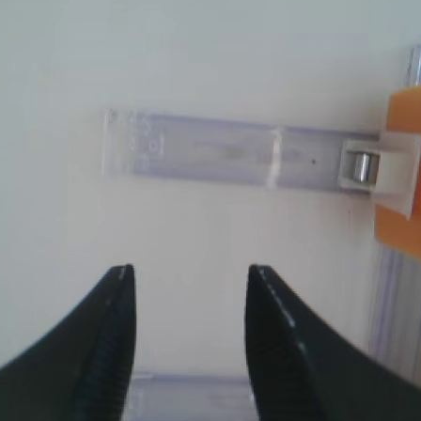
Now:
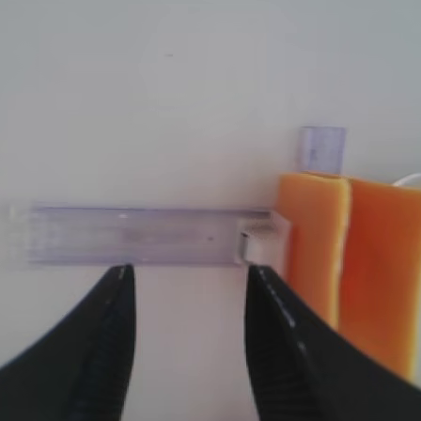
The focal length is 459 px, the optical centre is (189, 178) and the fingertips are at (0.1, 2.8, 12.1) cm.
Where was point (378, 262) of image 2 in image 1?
out of view
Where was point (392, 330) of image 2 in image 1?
out of view
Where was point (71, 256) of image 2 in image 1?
[173, 169]
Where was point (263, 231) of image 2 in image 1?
[381, 149]
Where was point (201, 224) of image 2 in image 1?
[304, 144]
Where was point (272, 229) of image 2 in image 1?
[387, 149]
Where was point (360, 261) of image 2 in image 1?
out of view
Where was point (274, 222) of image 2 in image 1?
[390, 141]
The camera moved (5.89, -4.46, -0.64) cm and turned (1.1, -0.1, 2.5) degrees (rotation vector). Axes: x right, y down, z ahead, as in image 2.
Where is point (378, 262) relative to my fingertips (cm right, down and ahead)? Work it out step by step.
In image 1: out of view, so can't triangulate
Depth ≈ 19.9 cm
Right of the camera = (x − centre x) × depth / focal length = (378 − 189) × 19.9 / 459 = 8.2 cm
Down from the camera = (y − centre y) × depth / focal length = (262 − 178) × 19.9 / 459 = 3.6 cm
From the fingertips = (right, down, depth) − fingertips = (8.2, 3.6, 19.9) − (0.1, 2.8, 12.1) = (8.1, 0.8, 7.8) cm
If I closed now, would that point be between the fingertips? no
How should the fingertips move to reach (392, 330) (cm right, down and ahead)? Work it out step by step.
In image 1: out of view, so can't triangulate
Depth ≈ 19.1 cm
Right of the camera = (x − centre x) × depth / focal length = (392 − 189) × 19.1 / 459 = 8.4 cm
Down from the camera = (y − centre y) × depth / focal length = (330 − 178) × 19.1 / 459 = 6.3 cm
From the fingertips = (right, down, depth) − fingertips = (8.4, 6.3, 19.1) − (0.1, 2.8, 12.1) = (8.3, 3.5, 7.0) cm
If I closed now, would that point be between the fingertips? no
